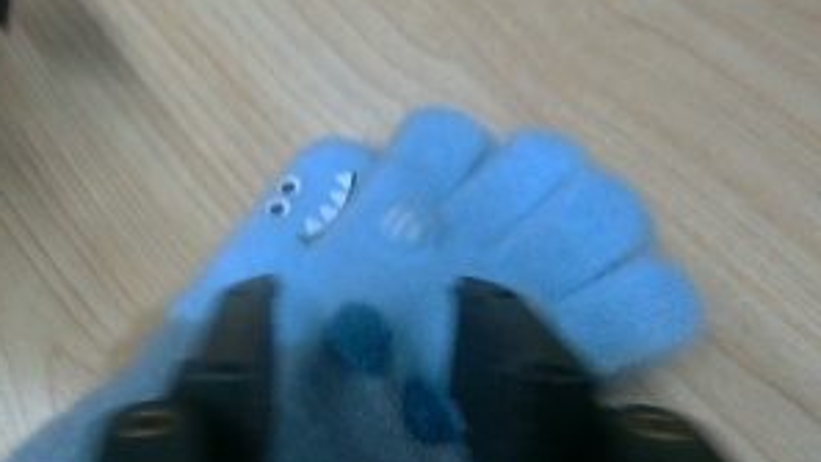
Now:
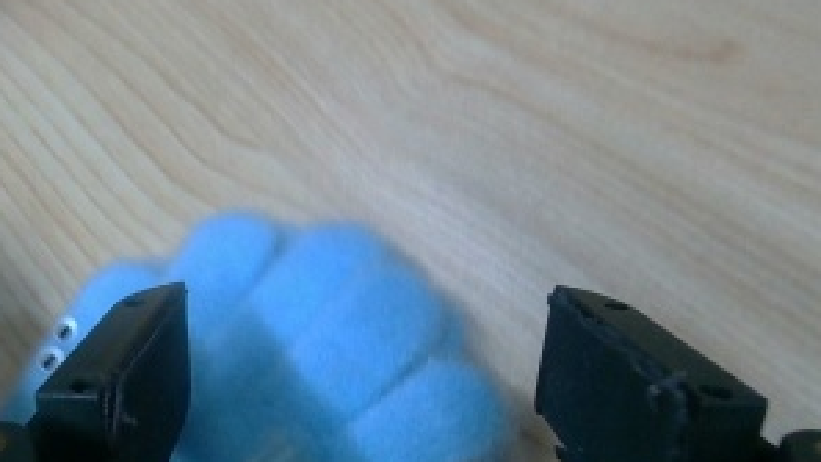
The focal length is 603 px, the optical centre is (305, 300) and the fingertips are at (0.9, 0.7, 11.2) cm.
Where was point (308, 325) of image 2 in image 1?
[530, 210]
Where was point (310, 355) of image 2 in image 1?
[531, 235]
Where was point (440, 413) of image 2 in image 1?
[653, 298]
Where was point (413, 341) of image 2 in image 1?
[625, 240]
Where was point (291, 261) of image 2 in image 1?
[509, 157]
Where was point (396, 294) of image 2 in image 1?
[611, 199]
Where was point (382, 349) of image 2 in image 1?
[598, 241]
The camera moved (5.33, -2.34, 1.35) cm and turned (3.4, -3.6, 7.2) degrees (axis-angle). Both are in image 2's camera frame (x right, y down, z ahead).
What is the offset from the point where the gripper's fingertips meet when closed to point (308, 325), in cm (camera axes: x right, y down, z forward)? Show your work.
Match in image 1: (530, 210)
Lens distortion: small
Without the rotation = (530, 210) rotated by (-3.4, 3.6, -7.2) degrees = (561, 214)
Parallax in x = 561 - 308 = 253 px
Pixels from centre = 561 - 305 = 256 px
Depth = (focal length · move right - pixels from centre · move ahead) / parallax = (603 · 5.33 - 256 · 1.35) / 253 = (3213.99 - 345.6) / 253 = 2868.39 / 253 = 11.3 cm
Right of the camera = (x - centre x) · depth / focal length = (308 - 305) · 11.3 / 603 = 0.1 cm
Down from the camera = (y - centre y) · depth / focal length = (325 - 300) · 11.3 / 603 = 0.5 cm
From the fingertips = (right, down, depth) - fingertips = (0.1, 0.5, 11.3) - (0.9, 0.7, 11.2) = (-0.8, -0.2, 0.1) cm
Between the fingers? yes
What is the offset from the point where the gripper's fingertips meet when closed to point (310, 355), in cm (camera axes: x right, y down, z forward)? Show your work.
Match in image 1: (531, 235)
Lens distortion: small
Without the rotation = (531, 235) rotated by (-3.4, 3.6, -7.2) degrees = (566, 239)
Parallax in x = 566 - 310 = 256 px
Pixels from centre = 566 - 305 = 261 px
Depth = (focal length · move right - pixels from centre · move ahead) / parallax = (603 · 5.33 - 261 · 1.35) / 256 = (3213.99 - 352.35) / 256 = 2861.64 / 256 = 11.2 cm
Right of the camera = (x - centre x) · depth / focal length = (310 - 305) · 11.2 / 603 = 0.1 cm
Down from the camera = (y - centre y) · depth / focal length = (355 - 300) · 11.2 / 603 = 1.0 cm
From the fingertips = (right, down, depth) - fingertips = (0.1, 1.0, 11.2) - (0.9, 0.7, 11.2) = (-0.8, 0.3, 0.0) cm
Between the fingers? yes
